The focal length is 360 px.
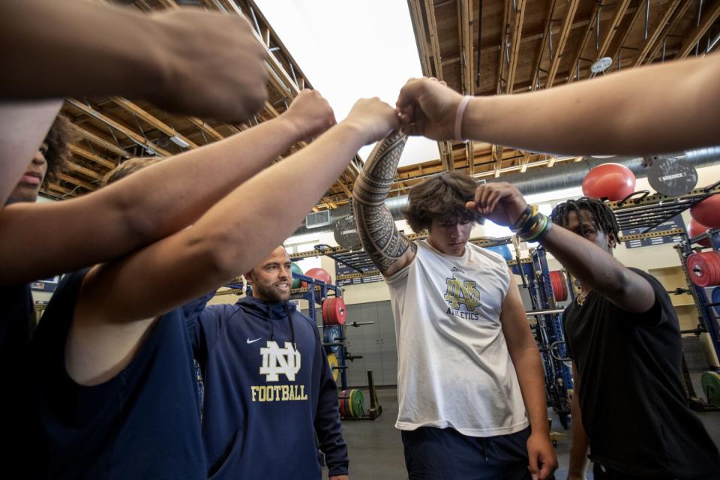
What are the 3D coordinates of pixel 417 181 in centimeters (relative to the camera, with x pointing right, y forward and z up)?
(135, 837, 139)

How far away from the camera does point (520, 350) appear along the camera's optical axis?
136cm

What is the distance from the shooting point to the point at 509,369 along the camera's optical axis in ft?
4.22

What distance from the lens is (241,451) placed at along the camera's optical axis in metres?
1.44

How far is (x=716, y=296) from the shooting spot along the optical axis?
5.29 meters

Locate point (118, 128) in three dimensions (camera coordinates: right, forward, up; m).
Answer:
(-3.53, 5.20, 1.63)

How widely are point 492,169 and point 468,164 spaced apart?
0.79 m

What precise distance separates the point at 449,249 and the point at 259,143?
40.7 inches

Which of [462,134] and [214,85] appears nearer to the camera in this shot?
[214,85]

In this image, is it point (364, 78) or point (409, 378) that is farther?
point (364, 78)

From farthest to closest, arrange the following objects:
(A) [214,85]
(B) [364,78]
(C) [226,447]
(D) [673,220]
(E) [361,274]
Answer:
(D) [673,220]
(E) [361,274]
(B) [364,78]
(C) [226,447]
(A) [214,85]

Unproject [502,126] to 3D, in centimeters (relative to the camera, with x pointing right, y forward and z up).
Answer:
(27, 66, 21)

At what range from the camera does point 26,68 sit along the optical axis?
27 centimetres

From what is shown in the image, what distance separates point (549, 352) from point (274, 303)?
3896 millimetres

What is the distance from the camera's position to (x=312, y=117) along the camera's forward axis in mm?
702

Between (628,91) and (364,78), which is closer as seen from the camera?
(628,91)

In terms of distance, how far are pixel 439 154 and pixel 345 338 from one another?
3.78m

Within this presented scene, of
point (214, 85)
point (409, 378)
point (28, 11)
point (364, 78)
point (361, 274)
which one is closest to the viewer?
point (28, 11)

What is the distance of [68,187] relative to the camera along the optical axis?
736 centimetres

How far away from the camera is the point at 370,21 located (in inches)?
138

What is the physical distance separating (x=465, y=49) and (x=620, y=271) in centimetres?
426

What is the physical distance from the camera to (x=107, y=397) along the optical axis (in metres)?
0.54

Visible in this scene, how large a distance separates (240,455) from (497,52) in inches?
215
